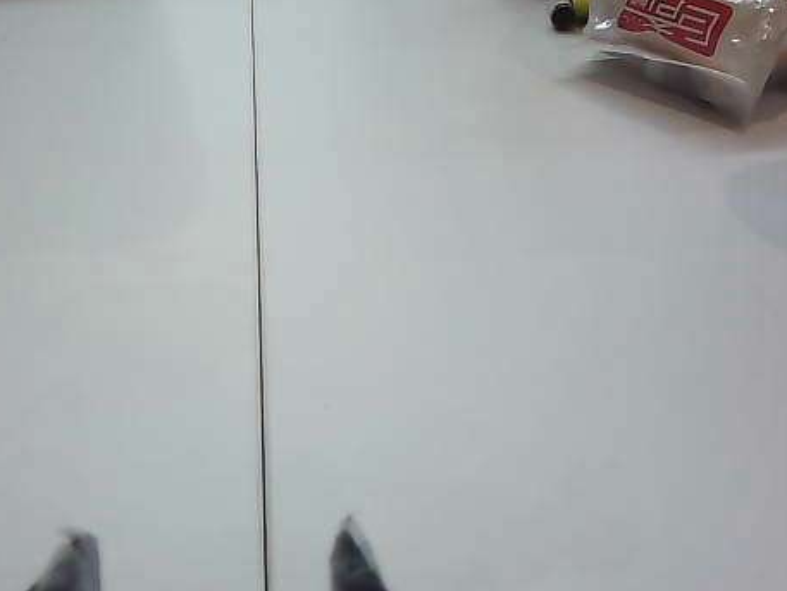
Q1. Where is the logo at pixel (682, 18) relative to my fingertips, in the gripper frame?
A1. right: 8.3 inches, down: 1.6 inches, forward: 14.3 inches

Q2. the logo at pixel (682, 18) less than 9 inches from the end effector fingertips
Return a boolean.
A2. false

